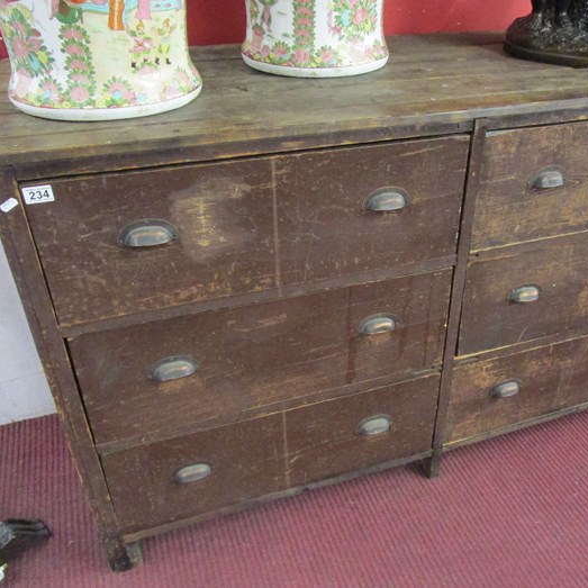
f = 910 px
Looking through the camera, the cup drawer handle at (147, 234) is about 1.44 metres away.
The real-world distance between the cup drawer handle at (147, 234) and the drawer front at (244, 224) is approximately 0.16 metres.
The real-world distance between the ceramic lamp base at (108, 111) and the haberdashery drawer bank at (360, 259) is approximately 0.49 metres.
Straight-line distance, the surface at (535, 52) to the surface at (582, 272): 0.46 metres.
